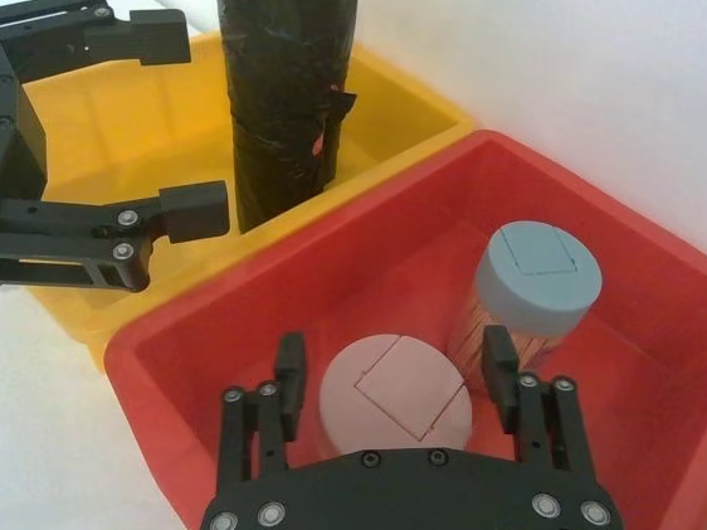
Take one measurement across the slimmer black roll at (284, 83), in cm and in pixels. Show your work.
Physical size ≈ 4.8 cm
Opposite edges: (228, 83), (335, 83)
Apparent size = 335 − 228 = 107 px
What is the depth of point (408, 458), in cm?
10.5
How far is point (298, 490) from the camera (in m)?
0.102
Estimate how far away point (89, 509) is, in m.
0.199
